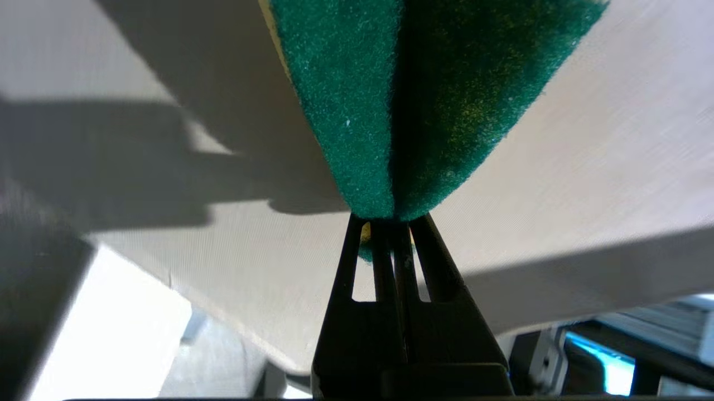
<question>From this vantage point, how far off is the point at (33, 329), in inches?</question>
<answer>9.9</answer>
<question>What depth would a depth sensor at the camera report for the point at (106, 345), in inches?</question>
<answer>10.8</answer>
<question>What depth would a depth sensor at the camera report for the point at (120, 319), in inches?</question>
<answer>11.0</answer>
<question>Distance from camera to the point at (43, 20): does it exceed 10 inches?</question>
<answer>No</answer>
